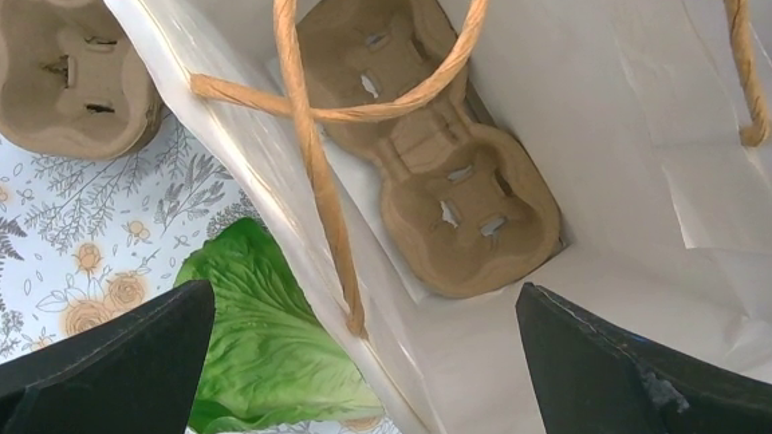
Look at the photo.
The bag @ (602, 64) sits on which side of the fingers, left or right?
Right
how much further forward from the jaw tips to the bag
78 mm
